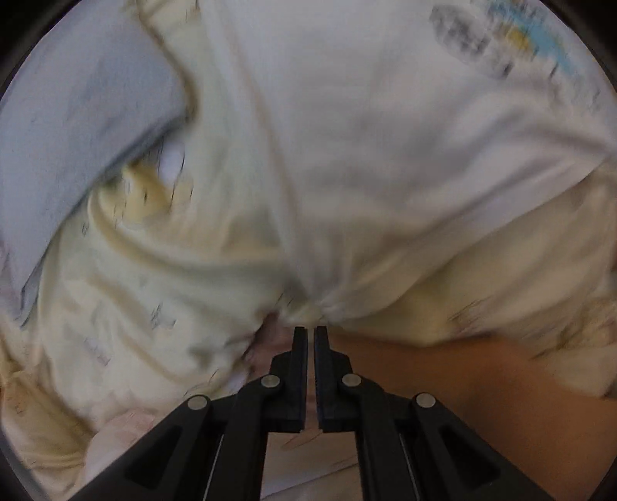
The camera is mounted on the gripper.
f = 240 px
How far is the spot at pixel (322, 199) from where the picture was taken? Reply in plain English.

The spot at pixel (322, 199) has a depth from the camera of 11.1 centimeters.

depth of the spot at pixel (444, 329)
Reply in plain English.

The picture puts the spot at pixel (444, 329) at a depth of 13.5 centimeters.

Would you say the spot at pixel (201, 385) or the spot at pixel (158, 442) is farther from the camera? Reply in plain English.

Comparing how far the spot at pixel (201, 385) and the spot at pixel (158, 442) are from the camera, the farther is the spot at pixel (201, 385).

